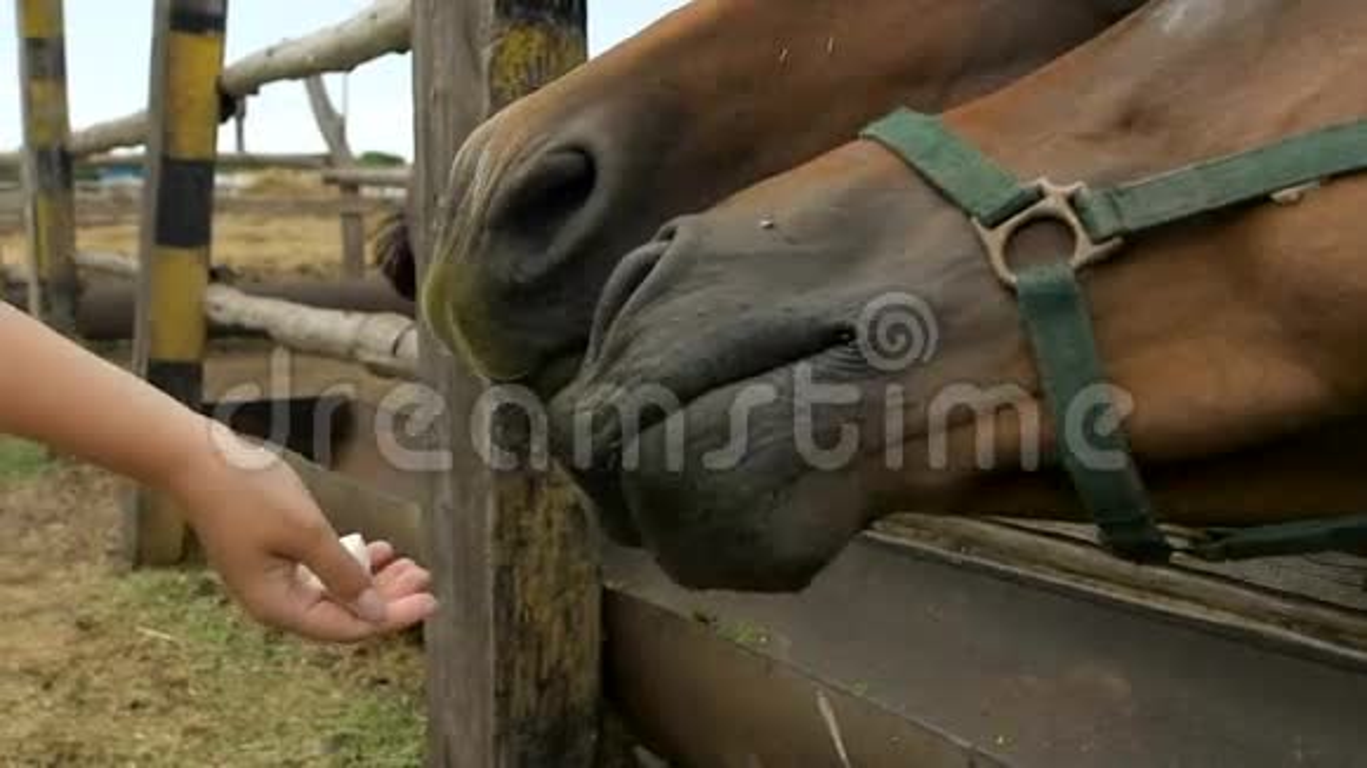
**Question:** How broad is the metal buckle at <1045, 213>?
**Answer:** Around 0.05 meters.

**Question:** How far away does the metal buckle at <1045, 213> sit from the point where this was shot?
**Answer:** Around 1.24 meters.

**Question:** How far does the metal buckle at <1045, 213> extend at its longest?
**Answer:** Around 0.07 meters.

